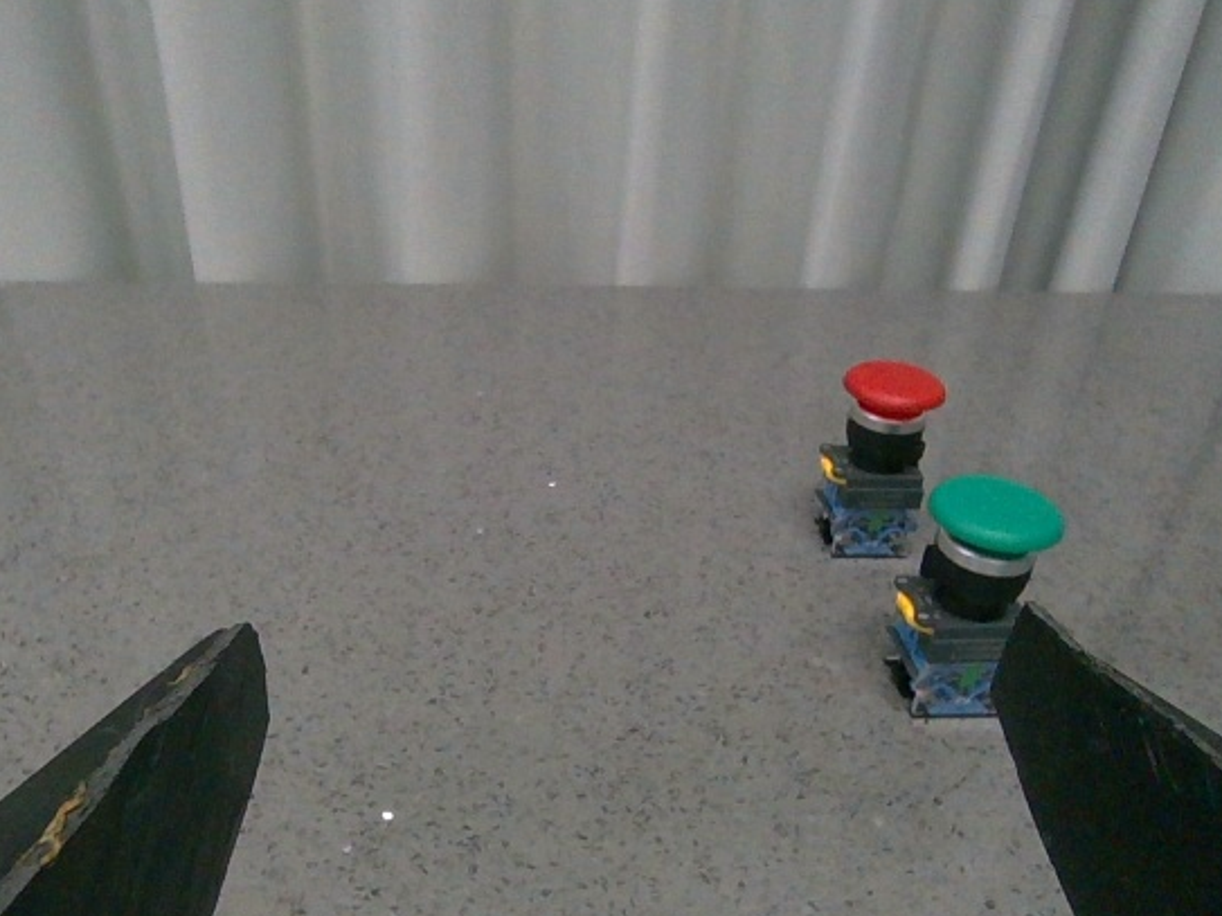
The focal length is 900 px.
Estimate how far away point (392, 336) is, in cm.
59.2
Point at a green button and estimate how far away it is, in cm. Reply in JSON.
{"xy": [998, 516], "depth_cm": 26.9}
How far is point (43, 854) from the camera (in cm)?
6.5
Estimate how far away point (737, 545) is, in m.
0.383
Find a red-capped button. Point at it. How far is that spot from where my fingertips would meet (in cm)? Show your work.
Where the fingertips would meet: at (613, 646), depth ~ 10.2 cm
Red-capped button: at (892, 388), depth ~ 34.4 cm
Forward = object depth - fingertip depth = 34.4 - 10.2 = 24.2 cm
Right of the fingertips ~ 12.9 cm
Down from the fingertips ~ -4.8 cm
Distance = sqrt(forward**2 + right**2 + down**2) = sqrt(24.2**2 + 12.9**2 + (-4.8)**2) = 27.8 cm
